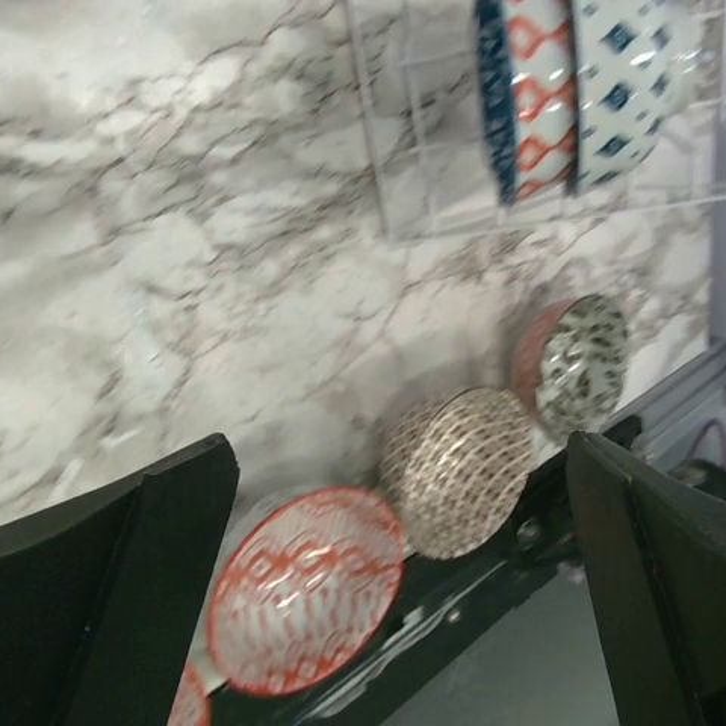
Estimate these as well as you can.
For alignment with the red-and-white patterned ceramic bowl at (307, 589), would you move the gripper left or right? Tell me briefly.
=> Confirmed: left.
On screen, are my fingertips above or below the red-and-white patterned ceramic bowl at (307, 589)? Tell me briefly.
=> In the 2D image, the fingertips are above the red-and-white patterned ceramic bowl at (307, 589).
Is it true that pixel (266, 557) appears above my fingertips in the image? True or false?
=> False.
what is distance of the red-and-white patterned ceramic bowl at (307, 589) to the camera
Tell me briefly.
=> 346 millimetres or so.
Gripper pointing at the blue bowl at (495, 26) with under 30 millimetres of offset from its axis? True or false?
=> False
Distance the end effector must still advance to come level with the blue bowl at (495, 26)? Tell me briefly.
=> About 195 millimetres, forward only.
